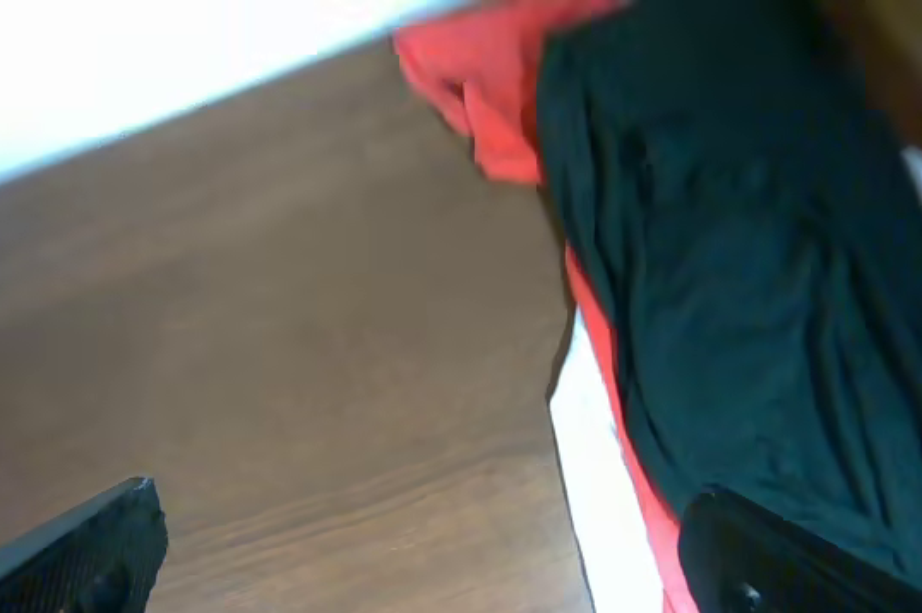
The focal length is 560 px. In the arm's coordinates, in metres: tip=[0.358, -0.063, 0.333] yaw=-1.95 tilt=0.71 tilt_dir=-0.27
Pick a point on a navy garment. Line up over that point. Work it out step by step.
Navy garment: at (753, 240)
Where the gripper would land: (462, 475)
Error right in the image ≈ 0.231 m
Error up in the image ≈ 0.179 m
Image right, in the arm's axes = (cos(yaw), sin(yaw)) = (cos(-1.95), sin(-1.95)) = (-0.370, -0.929)
Image up, in the arm's axes = (-sin(yaw), cos(yaw)) = (0.929, -0.370)
Move = error right · image right + error up · image up = 0.231 · (-0.370, -0.929) + 0.179 · (0.929, -0.370) = (0.081, -0.281) m
Goal = tip + move = (0.358, -0.063) + (0.081, -0.281) = (0.439, -0.344) m
Distance to move = √(0.081² + (-0.281)²) = 0.292 m
Already lined up (within 0.02 m)? 0.292 ≥ 0.02, so no
